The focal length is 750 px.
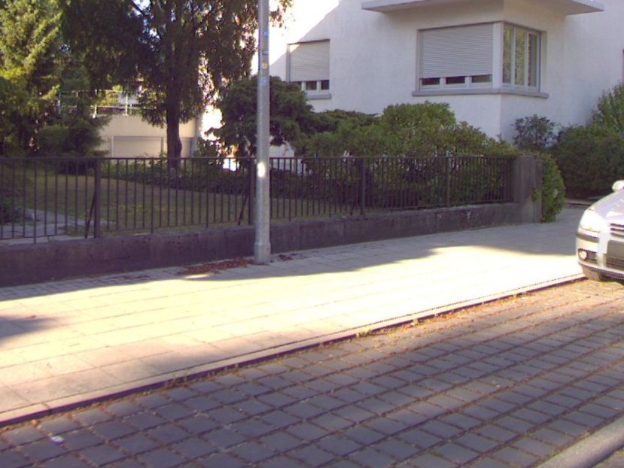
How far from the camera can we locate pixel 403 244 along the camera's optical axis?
32.3 feet

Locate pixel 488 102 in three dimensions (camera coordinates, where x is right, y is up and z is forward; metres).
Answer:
(4.29, 3.16, 19.20)

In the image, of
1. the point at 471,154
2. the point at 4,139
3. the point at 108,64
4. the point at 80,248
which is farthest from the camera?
the point at 4,139

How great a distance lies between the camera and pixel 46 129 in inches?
805

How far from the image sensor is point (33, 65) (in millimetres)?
22755

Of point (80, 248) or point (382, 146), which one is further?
point (382, 146)

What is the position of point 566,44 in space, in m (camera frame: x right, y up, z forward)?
(6.81, 4.99, 21.26)

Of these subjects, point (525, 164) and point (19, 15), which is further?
point (19, 15)

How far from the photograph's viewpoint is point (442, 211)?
37.7 feet

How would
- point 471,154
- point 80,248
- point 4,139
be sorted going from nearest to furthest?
point 80,248 < point 471,154 < point 4,139

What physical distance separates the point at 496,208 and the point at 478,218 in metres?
0.59

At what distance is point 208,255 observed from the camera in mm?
7993

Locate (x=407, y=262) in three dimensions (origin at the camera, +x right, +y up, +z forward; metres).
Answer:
(1.02, -0.29, 8.67)

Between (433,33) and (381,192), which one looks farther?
(433,33)

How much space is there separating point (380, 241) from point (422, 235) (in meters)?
1.00

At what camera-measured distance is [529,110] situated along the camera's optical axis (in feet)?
65.4

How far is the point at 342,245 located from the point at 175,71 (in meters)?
7.94

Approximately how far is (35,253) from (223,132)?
328 inches

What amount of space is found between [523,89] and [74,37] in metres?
11.2

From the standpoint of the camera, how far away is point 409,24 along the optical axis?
66.9 feet

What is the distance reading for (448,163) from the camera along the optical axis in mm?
12376

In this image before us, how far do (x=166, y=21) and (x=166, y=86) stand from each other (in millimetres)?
1749

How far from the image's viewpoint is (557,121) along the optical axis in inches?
833
